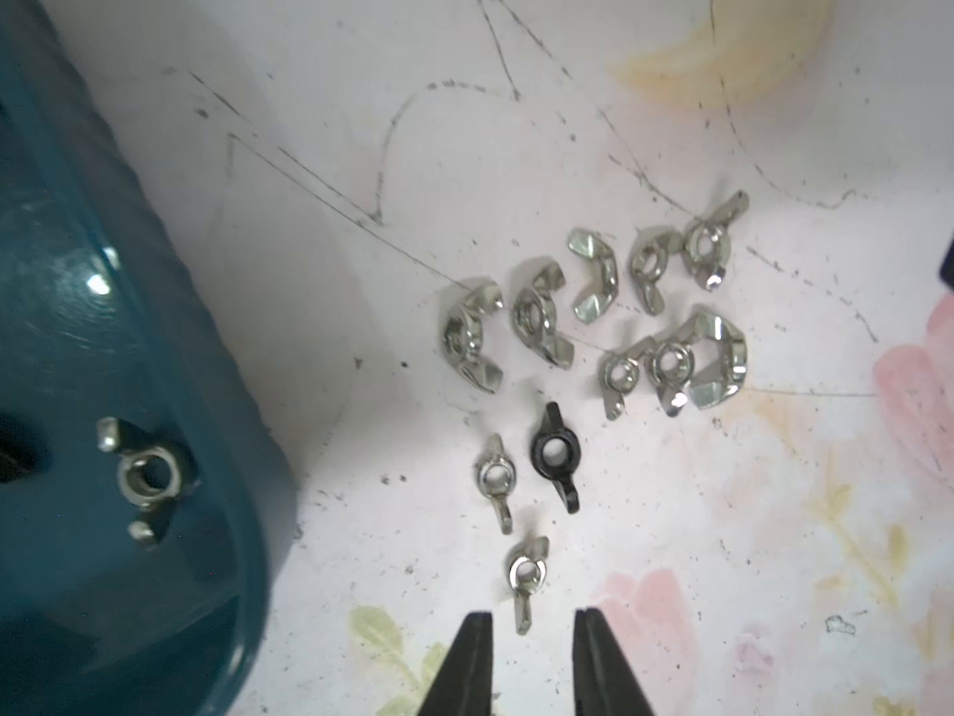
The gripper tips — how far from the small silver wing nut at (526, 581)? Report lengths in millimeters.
88 mm
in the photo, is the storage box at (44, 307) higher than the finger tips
yes
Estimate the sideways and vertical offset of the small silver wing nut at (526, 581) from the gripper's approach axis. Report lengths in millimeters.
left by 3 mm; down by 59 mm
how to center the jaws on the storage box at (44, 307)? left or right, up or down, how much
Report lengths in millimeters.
left by 161 mm; up by 44 mm
